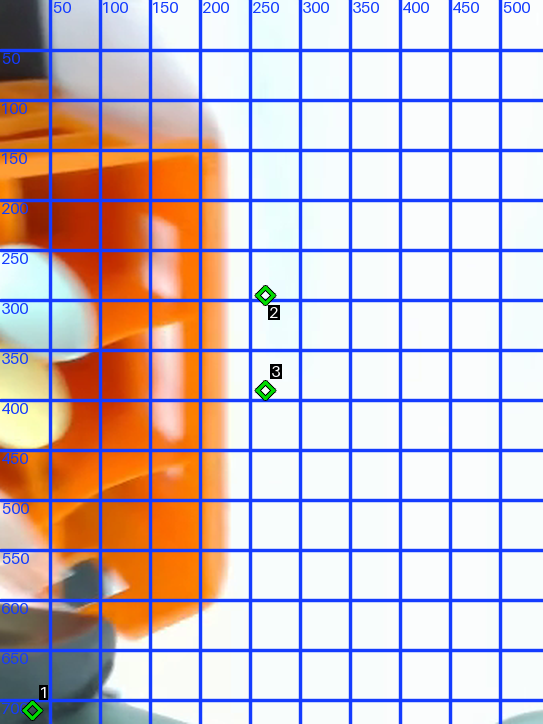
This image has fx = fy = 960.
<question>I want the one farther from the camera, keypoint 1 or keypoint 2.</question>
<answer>keypoint 2</answer>
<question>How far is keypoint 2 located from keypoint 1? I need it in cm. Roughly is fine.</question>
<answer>34</answer>
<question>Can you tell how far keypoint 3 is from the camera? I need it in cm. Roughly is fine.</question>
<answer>44</answer>
